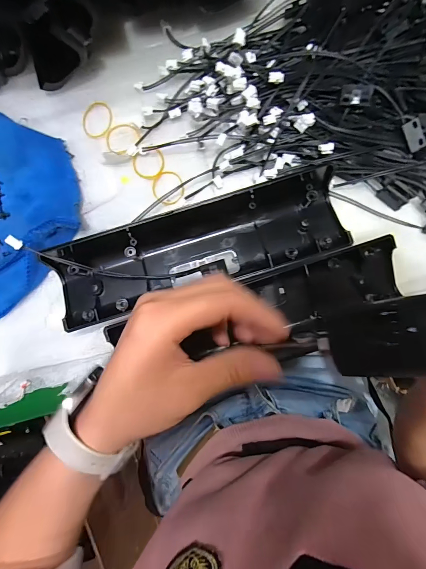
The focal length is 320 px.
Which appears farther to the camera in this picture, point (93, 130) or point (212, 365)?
point (93, 130)

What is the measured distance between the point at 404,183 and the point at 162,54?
24.9cm

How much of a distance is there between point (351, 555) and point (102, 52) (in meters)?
0.428

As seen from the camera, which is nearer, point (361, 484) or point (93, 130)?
point (361, 484)

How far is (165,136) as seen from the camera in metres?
0.286

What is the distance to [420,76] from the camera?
25.4 centimetres

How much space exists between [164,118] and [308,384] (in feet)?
1.331

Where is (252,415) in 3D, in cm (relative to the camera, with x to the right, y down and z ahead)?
(5.0, 16.5, 39.8)

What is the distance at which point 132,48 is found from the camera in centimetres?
29.5

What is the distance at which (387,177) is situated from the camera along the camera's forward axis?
273mm

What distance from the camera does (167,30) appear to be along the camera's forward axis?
0.289m

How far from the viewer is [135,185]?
0.289 meters

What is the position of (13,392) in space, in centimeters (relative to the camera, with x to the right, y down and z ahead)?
(-18.0, 9.7, 28.2)

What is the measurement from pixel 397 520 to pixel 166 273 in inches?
9.27

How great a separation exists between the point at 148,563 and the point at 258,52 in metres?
0.420

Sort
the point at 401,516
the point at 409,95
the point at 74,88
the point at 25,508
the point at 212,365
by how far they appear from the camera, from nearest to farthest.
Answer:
the point at 212,365 → the point at 401,516 → the point at 25,508 → the point at 409,95 → the point at 74,88

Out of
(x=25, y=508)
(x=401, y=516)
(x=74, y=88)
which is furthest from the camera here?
(x=74, y=88)

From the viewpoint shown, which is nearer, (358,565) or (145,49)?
(358,565)

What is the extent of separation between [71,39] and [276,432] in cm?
42.7

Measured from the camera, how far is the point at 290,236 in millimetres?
277

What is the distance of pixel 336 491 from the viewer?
0.223 m

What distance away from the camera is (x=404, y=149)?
261 mm

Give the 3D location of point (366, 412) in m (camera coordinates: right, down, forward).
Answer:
(0.203, 0.168, 0.416)
